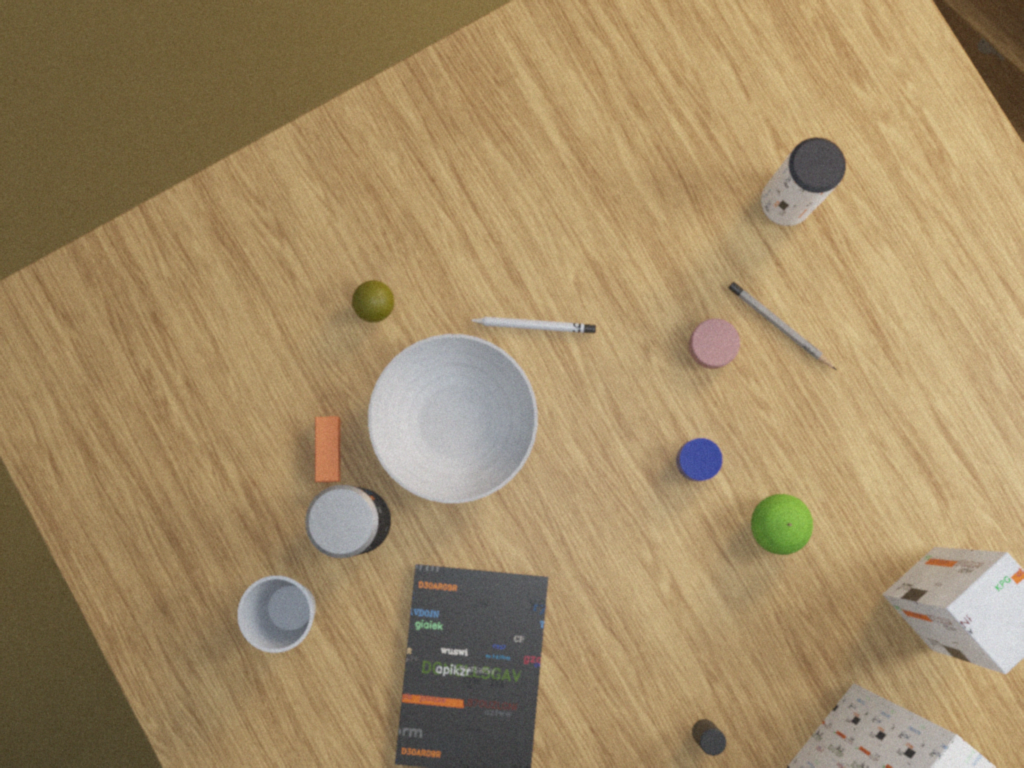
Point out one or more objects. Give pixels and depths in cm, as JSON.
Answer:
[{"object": "book", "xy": [471, 669], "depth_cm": 117.3}, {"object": "box", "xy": [965, 605], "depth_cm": 101.3}]

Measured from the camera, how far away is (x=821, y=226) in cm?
123.2

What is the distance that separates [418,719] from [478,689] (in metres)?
0.065

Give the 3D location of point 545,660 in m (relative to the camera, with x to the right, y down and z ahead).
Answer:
(0.033, 0.273, 1.185)

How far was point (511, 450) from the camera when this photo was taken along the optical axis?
1187 mm

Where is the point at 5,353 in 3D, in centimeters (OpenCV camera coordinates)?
(-51.6, -3.1, 122.1)

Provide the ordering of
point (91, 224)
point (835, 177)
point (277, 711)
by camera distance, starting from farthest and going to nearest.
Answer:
point (91, 224), point (277, 711), point (835, 177)

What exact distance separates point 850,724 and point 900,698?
0.100m

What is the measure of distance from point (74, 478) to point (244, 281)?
0.261m

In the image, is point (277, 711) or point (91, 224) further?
point (91, 224)

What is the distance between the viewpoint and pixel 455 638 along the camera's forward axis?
117.7cm

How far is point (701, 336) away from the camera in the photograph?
3.929 ft

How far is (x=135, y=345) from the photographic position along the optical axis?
122.1 centimetres

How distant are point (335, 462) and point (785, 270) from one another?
0.496 m

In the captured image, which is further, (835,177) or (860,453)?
(860,453)

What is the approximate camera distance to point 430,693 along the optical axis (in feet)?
3.842

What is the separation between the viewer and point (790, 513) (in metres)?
1.147

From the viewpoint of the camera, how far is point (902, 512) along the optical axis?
3.936 ft
